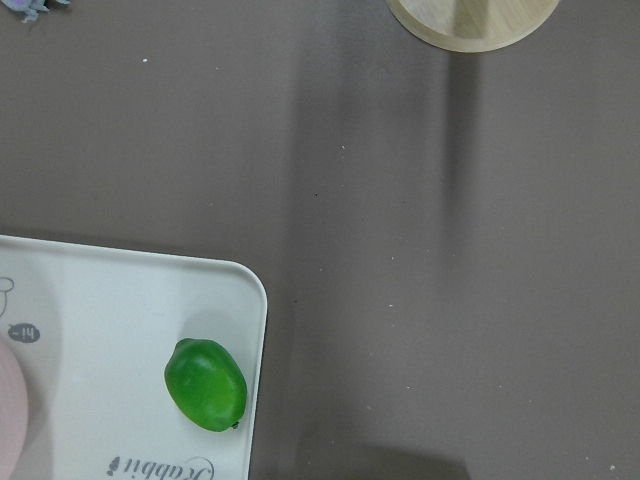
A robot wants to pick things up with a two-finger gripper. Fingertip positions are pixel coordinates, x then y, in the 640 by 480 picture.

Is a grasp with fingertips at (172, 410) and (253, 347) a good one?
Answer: Yes

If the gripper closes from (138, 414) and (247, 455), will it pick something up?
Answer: No

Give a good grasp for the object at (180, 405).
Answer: [[170, 341], [253, 419]]

